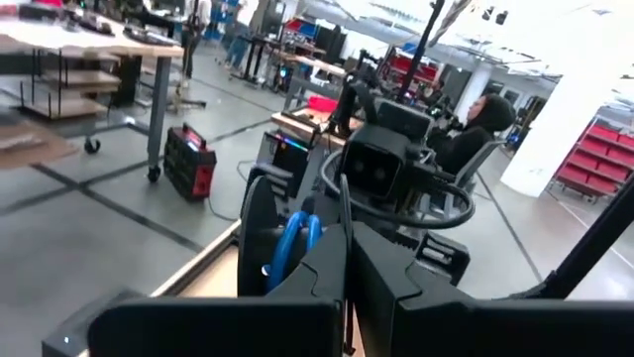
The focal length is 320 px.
> Need depth of the spot at pixel (305, 271) from the camera.
0.07 metres or so.
> How far off is the spot at pixel (86, 95) from whoever took this picture?
It's roughly 2.16 metres from the lens.
> nearer the camera? the spot at pixel (201, 292) or the spot at pixel (602, 167)
the spot at pixel (201, 292)
